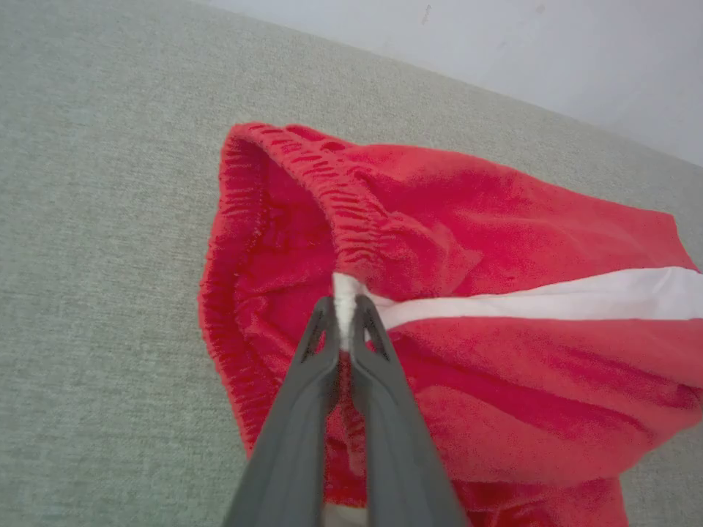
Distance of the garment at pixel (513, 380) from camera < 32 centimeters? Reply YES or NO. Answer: YES
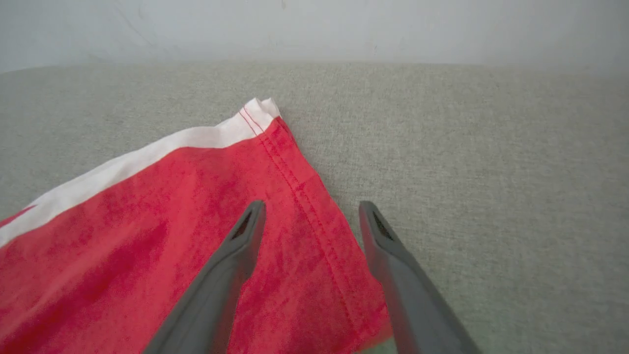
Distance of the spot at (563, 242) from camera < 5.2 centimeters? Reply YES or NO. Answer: NO
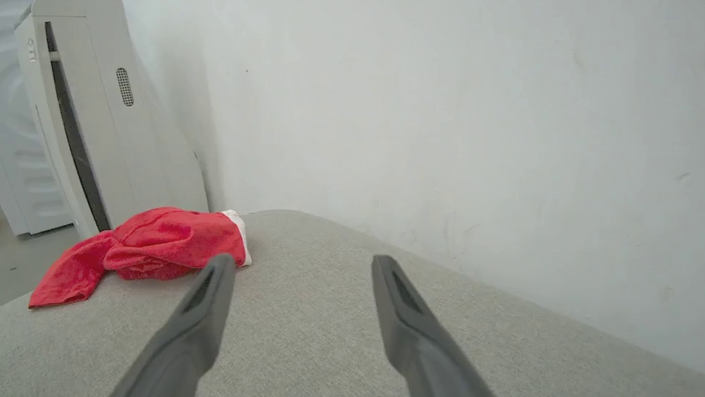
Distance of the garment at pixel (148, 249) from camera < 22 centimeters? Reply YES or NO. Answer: NO
